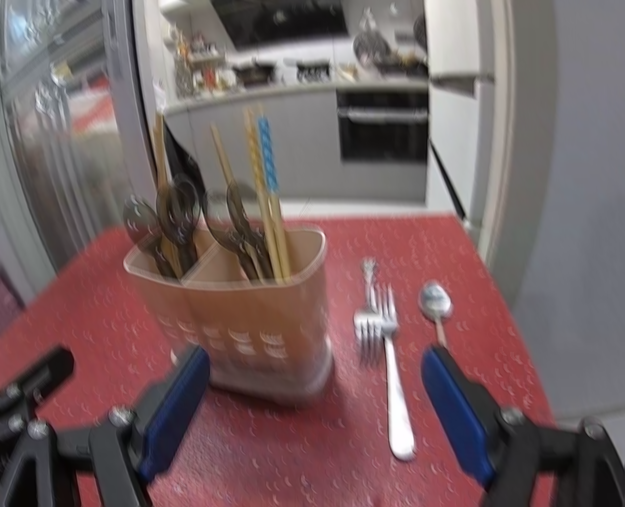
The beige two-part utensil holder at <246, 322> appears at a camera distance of 21.0 centimetres.
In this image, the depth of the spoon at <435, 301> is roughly 33.3 centimetres.
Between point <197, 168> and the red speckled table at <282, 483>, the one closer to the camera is the red speckled table at <282, 483>.
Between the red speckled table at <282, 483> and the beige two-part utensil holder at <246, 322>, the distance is 12.5 centimetres.
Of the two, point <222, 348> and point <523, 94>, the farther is point <523, 94>.
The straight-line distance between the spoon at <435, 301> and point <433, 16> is 103.8 centimetres.
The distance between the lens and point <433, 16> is 81.9 centimetres.
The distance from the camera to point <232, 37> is 201.7 centimetres.
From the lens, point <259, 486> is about 18.7 centimetres away.
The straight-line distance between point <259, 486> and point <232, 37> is 266.5 centimetres.
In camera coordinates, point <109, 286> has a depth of 44.0 centimetres.
